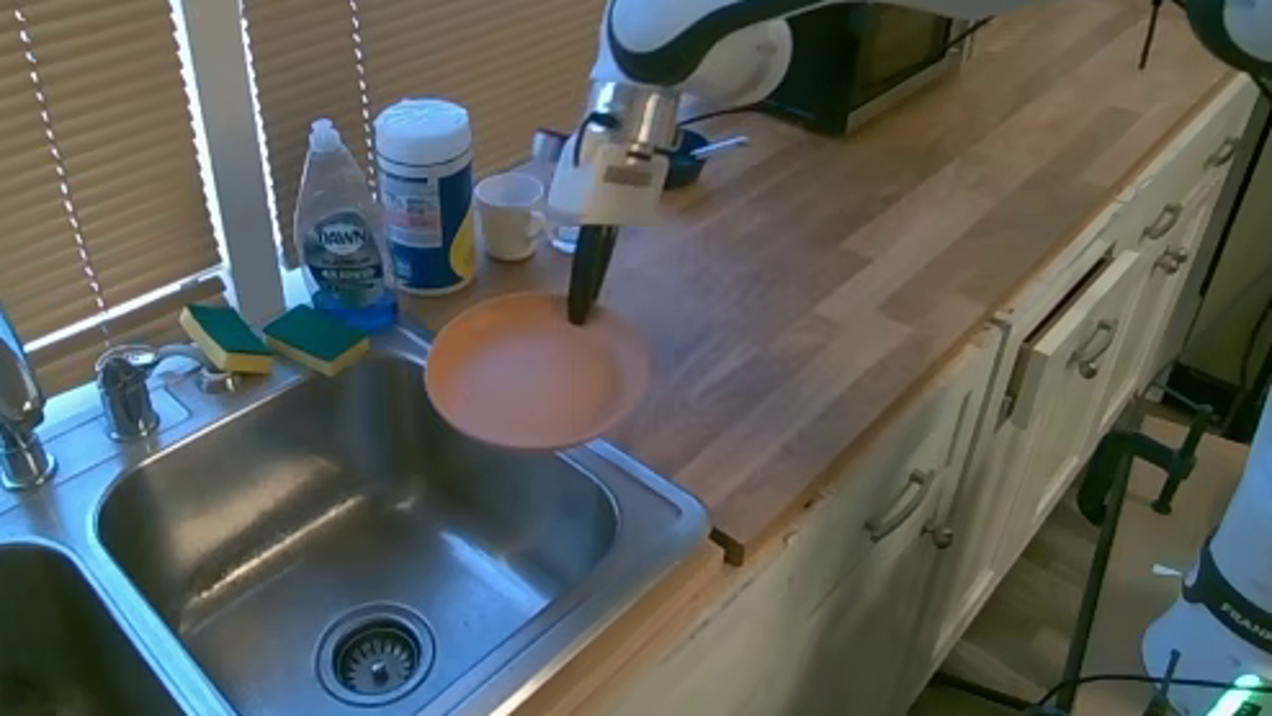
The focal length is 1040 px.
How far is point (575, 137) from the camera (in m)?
0.88
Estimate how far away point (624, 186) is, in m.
0.96
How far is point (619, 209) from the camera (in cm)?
96.1
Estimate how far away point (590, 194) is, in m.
0.89
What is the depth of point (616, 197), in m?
0.95
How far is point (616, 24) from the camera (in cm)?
82.2
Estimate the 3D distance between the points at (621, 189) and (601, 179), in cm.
5.7
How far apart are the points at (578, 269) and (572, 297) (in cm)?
2.9
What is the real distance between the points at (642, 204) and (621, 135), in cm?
11.0
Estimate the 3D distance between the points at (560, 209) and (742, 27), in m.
0.22
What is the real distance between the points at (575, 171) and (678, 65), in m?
0.14
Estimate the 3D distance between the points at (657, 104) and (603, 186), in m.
0.09
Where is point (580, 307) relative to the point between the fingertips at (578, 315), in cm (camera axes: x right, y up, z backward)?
0.2, 0.8, 1.0
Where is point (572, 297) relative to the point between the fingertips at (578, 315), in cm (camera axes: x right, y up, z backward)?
-0.5, 1.8, 0.8
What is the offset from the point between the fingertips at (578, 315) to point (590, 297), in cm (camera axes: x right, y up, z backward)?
1.1, 1.8, 1.6
